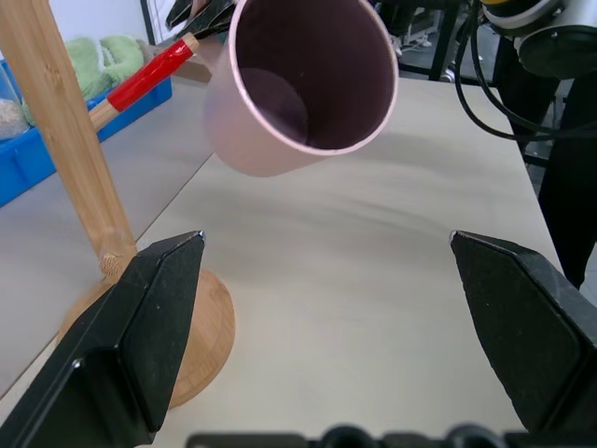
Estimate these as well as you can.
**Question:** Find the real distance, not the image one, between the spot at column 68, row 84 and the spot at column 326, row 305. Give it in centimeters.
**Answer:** Roughly 23.6 centimeters.

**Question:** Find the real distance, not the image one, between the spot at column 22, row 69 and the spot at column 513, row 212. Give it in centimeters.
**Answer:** Roughly 43.6 centimeters.

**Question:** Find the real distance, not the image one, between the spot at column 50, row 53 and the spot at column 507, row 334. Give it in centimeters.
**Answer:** Roughly 17.9 centimeters.

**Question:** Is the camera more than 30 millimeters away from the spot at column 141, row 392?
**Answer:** Yes.

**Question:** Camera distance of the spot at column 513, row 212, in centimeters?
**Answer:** Roughly 40.5 centimeters.

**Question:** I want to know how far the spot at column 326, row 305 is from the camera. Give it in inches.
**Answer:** Roughly 12.3 inches.

